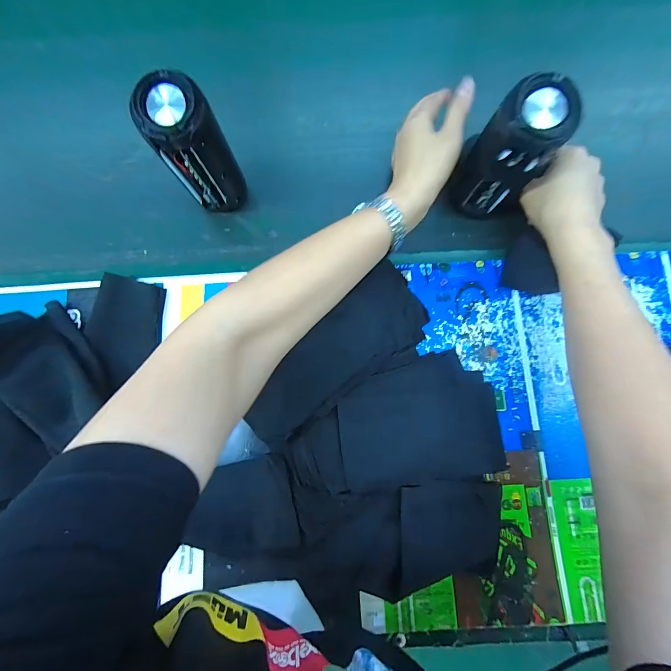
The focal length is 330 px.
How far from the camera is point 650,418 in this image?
225 mm

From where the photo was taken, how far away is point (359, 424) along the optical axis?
319 mm

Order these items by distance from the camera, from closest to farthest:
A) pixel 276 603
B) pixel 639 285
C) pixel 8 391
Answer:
1. pixel 276 603
2. pixel 8 391
3. pixel 639 285

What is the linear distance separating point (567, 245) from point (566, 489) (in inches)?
9.59

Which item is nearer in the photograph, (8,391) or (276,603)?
(276,603)

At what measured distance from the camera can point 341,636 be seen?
0.31m

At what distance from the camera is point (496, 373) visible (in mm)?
358

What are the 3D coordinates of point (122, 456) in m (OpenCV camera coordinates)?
(-0.101, 0.057, 0.154)

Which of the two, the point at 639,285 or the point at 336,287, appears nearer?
the point at 336,287

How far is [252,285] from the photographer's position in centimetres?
24.3

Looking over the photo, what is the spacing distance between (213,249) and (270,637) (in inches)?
14.55

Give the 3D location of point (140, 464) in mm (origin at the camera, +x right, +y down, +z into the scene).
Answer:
(-93, 61, 156)

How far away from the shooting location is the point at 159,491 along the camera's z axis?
0.15 metres

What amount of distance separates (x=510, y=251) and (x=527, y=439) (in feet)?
0.69

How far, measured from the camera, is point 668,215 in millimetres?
409

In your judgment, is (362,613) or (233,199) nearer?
(362,613)

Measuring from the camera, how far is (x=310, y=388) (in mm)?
325

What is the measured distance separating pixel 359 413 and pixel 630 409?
209 mm

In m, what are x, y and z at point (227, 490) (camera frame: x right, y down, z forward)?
(-0.110, 0.158, 0.334)

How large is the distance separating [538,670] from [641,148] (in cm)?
63.0

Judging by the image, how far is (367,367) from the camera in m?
0.33

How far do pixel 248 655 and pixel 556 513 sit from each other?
30.9cm

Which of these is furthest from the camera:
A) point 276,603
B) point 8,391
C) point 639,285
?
point 639,285
